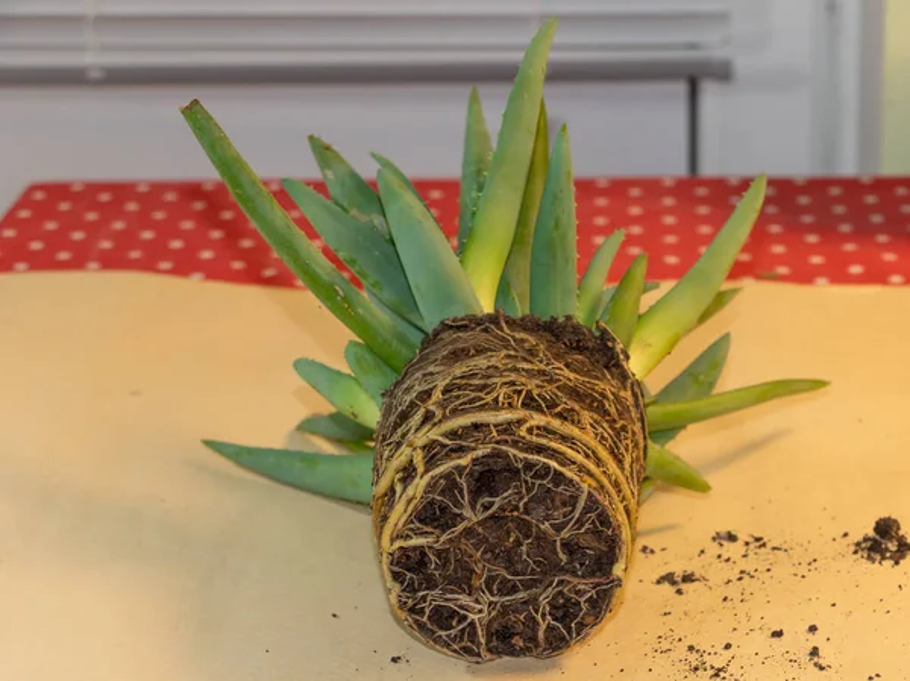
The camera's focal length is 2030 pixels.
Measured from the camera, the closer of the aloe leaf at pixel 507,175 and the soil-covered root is the soil-covered root.
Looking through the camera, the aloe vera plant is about 835 mm away.
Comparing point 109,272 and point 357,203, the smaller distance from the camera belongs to point 357,203.
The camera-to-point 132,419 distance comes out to 1079 mm.
